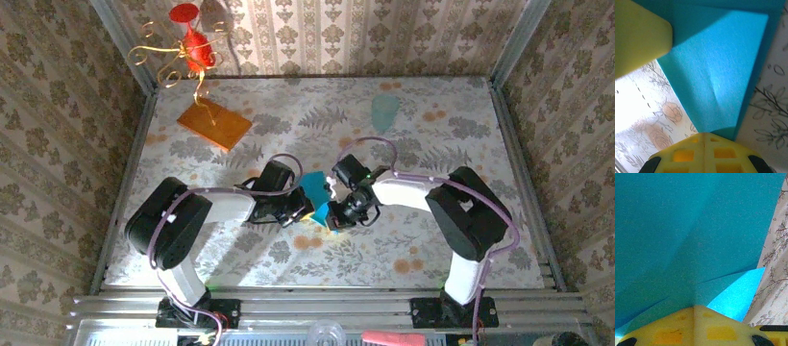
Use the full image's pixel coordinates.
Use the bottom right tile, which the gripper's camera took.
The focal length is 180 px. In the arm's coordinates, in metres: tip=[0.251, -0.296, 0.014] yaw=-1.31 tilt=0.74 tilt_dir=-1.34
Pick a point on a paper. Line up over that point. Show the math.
Paper: pixel (669, 215)
Going straight down, the gripper lands at: (691, 313)
Gap right in the image ≈ -0.009 m
Gap up in the image ≈ 0.054 m
Image right, in the arm's axes = (cos(yaw), sin(yaw)) = (cos(-1.31), sin(-1.31)) = (0.258, -0.966)
Image up, in the arm's axes = (-sin(yaw), cos(yaw)) = (0.966, 0.258)
Move = gap right · image right + gap up · image up = -0.009 · (0.258, -0.966) + 0.054 · (0.966, 0.258) = (0.050, 0.023) m
Goal = tip + move = (0.251, -0.296) + (0.050, 0.023) = (0.301, -0.273) m
Length of the move = √(0.050² + 0.023²) = 0.055 m
Lined up before moving (within 0.02 m)? 0.055 ≥ 0.02, so no
